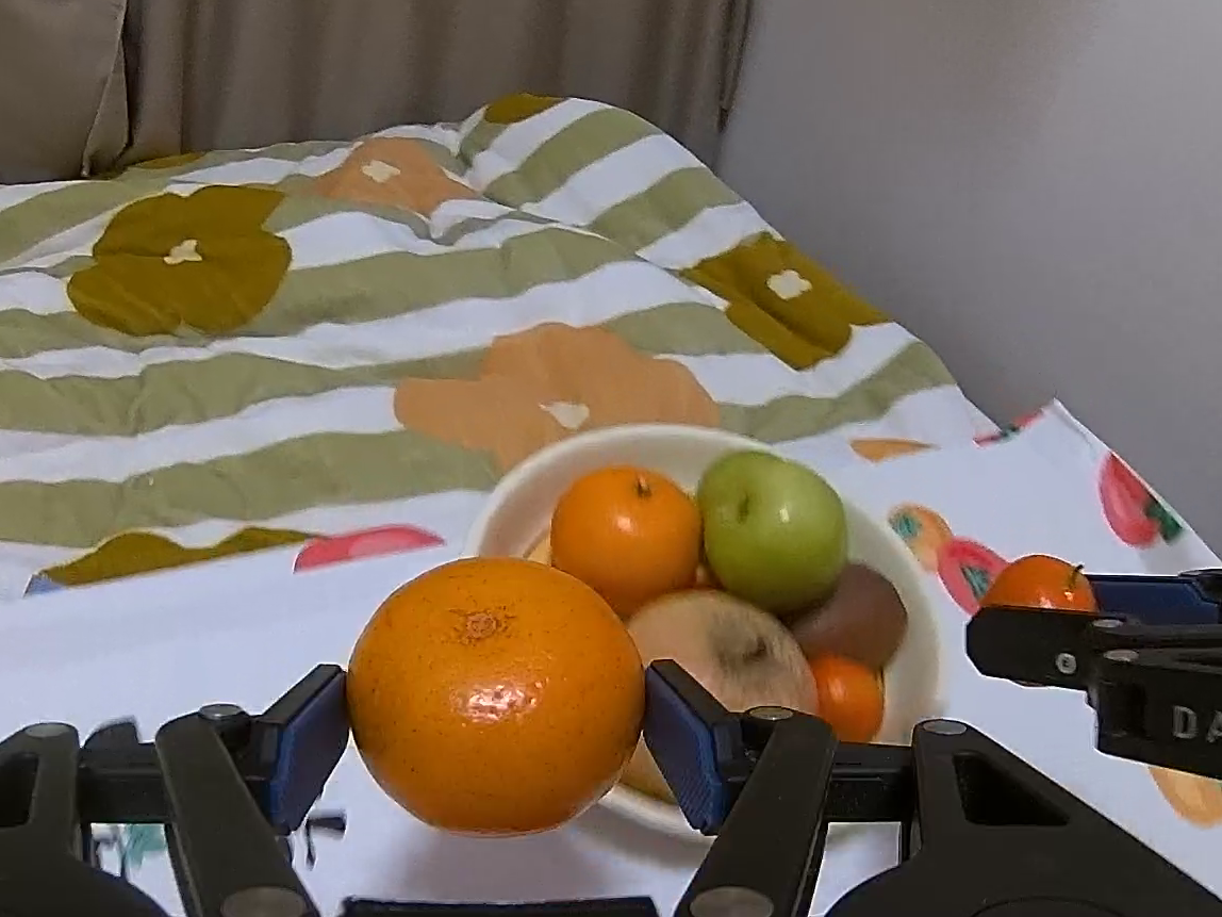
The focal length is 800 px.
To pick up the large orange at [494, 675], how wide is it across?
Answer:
About 0.054 m across.
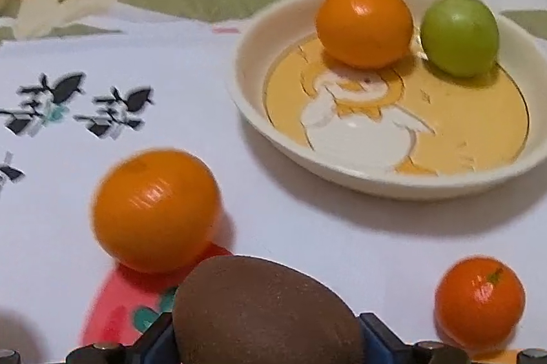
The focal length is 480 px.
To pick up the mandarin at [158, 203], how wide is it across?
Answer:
About 0.056 m across.
